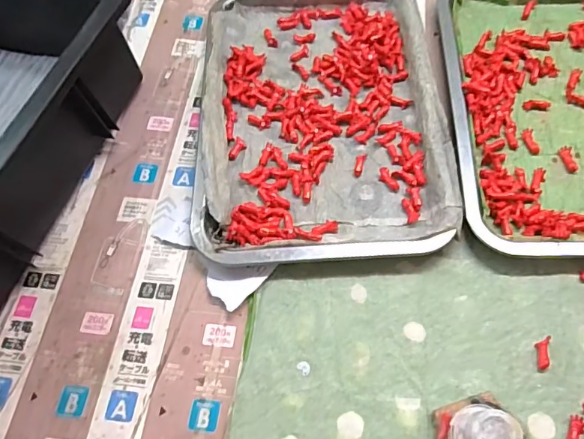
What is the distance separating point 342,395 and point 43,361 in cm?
22.2

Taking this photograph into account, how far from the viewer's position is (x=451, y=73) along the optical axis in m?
0.422

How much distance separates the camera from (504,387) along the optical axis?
0.316 meters

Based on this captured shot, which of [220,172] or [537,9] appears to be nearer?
[220,172]

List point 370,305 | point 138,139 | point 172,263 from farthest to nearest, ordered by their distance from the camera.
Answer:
1. point 138,139
2. point 172,263
3. point 370,305

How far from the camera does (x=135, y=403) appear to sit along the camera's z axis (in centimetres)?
33.8

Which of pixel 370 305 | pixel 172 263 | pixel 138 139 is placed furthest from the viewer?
pixel 138 139

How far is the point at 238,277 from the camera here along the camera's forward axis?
37.1 cm

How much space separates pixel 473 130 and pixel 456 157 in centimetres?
4.0

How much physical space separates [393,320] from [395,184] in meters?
0.116

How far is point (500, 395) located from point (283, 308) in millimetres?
163

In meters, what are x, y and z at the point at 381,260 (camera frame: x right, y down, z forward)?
(0.070, 0.032, 0.366)

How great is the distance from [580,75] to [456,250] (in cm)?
21.9

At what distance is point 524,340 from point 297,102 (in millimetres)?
277

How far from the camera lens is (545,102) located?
414mm

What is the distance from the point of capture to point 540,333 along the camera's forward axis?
32.9 cm

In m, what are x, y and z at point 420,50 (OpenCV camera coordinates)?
(0.122, -0.160, 0.437)

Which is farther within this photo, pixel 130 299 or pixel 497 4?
pixel 497 4

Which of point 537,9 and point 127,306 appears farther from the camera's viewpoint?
point 537,9

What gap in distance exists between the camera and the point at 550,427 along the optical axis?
30.2 cm

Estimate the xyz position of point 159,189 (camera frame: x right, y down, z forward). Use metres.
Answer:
(-0.116, -0.026, 0.419)

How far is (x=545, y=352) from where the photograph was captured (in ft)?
1.043

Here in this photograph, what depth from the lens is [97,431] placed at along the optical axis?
33.1cm
